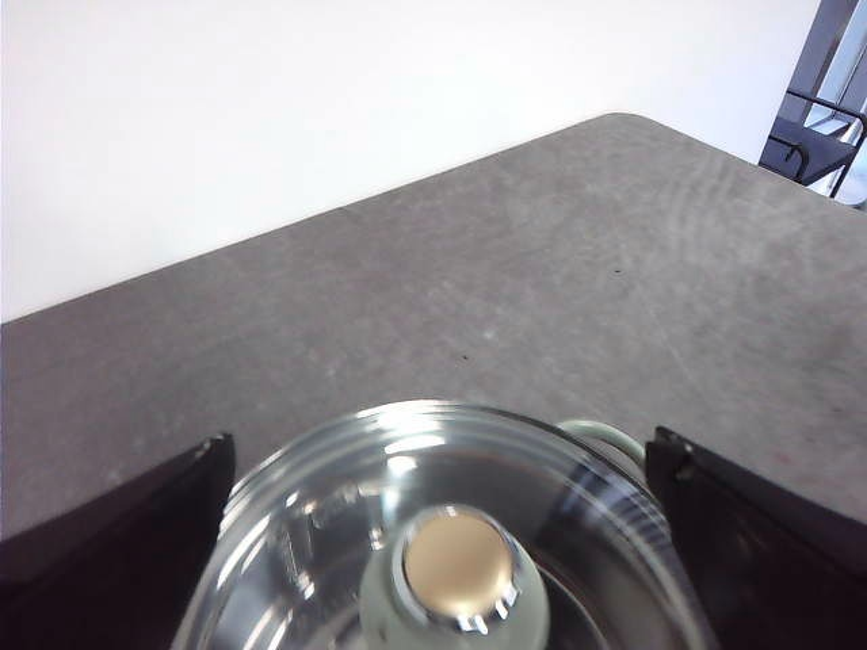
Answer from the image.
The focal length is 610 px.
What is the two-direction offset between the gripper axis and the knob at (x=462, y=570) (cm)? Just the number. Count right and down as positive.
0.7, 8.9

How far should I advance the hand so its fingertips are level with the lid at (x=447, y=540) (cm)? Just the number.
7.3

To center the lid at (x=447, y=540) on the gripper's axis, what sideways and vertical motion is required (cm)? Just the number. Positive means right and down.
0.2, 8.4

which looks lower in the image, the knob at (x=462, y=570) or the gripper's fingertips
the knob at (x=462, y=570)

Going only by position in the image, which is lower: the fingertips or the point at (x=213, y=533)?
the point at (x=213, y=533)

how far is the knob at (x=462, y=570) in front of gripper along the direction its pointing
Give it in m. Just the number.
0.062

